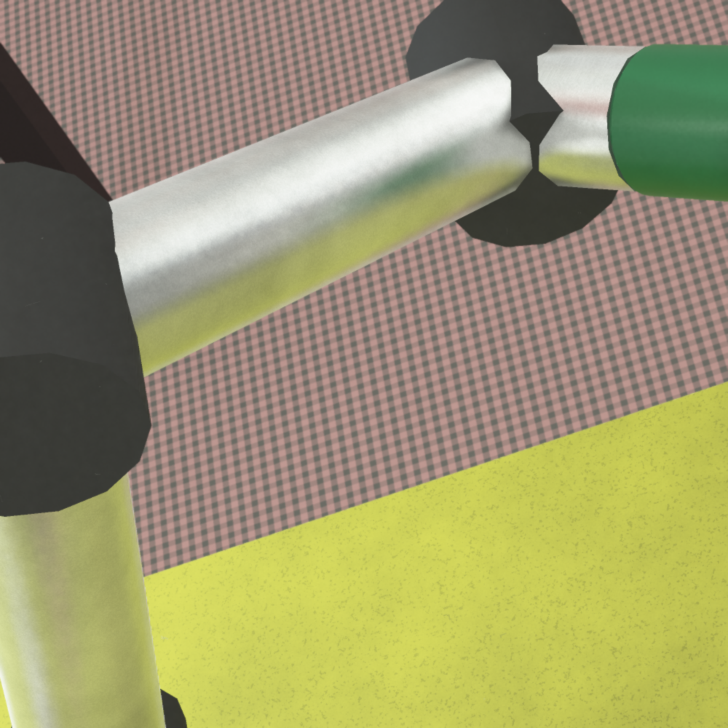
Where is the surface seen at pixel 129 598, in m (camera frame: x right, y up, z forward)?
(-0.084, -0.084, 0.797)

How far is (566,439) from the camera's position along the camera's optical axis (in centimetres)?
111.3

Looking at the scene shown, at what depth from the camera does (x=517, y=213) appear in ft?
3.063

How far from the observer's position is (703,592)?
1.033 m

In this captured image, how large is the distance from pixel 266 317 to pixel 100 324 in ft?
5.290

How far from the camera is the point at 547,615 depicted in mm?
1057

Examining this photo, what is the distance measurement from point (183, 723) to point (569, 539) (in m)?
0.225

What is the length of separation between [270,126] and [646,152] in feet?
5.287

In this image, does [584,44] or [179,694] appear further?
[179,694]

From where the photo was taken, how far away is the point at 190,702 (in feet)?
3.622

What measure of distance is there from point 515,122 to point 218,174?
0.166 meters

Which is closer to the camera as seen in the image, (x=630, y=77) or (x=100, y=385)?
(x=100, y=385)

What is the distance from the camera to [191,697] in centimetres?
110.6

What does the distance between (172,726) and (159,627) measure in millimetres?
198

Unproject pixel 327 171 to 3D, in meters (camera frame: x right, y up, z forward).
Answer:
(-0.013, 0.070, 0.805)

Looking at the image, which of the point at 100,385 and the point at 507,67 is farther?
the point at 507,67

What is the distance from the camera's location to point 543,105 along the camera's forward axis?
895mm

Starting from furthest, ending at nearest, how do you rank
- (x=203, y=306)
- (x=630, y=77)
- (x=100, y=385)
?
(x=630, y=77) > (x=203, y=306) > (x=100, y=385)

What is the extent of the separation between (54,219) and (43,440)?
71 millimetres

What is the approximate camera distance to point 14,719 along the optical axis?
33.65 inches

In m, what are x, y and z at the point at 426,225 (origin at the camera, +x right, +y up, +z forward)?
(0.024, 0.054, 0.860)

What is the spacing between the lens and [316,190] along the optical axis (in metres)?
0.796

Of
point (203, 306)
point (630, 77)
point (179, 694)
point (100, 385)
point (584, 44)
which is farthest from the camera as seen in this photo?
point (179, 694)
